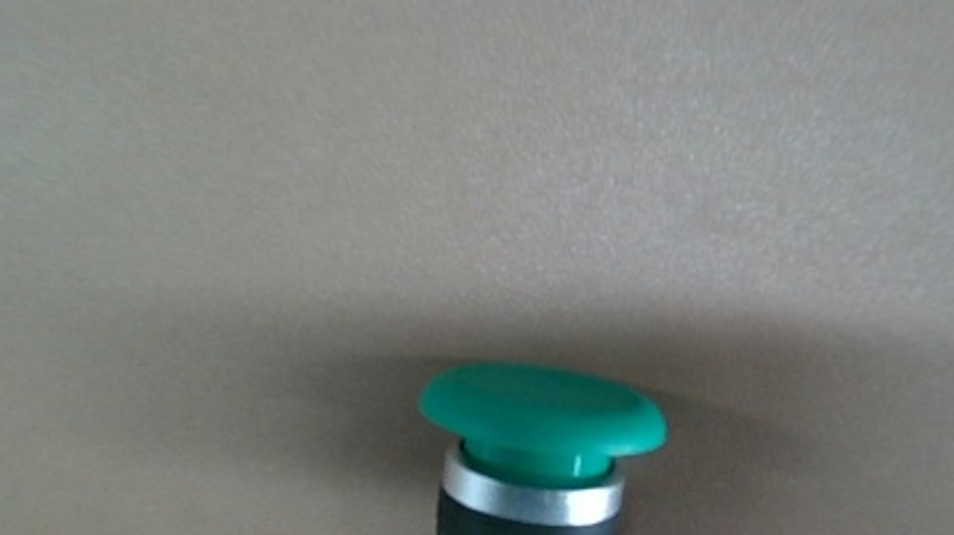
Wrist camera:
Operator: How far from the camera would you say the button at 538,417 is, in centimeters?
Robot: About 13.6 cm
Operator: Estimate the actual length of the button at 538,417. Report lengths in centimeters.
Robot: About 3.9 cm
